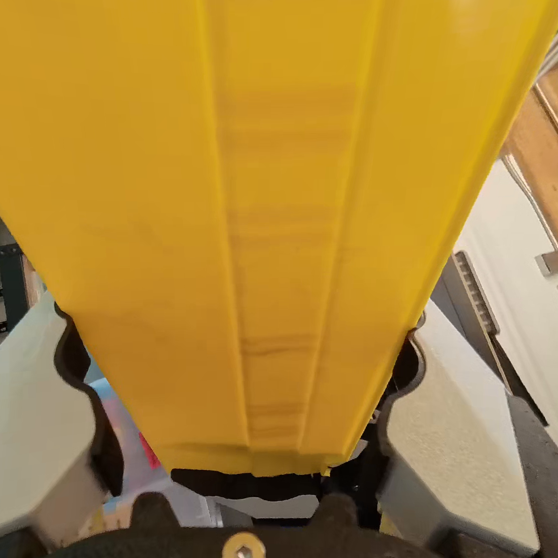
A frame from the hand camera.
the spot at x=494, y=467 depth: 6.7cm
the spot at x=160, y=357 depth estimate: 11.1cm
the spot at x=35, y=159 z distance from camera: 6.7cm
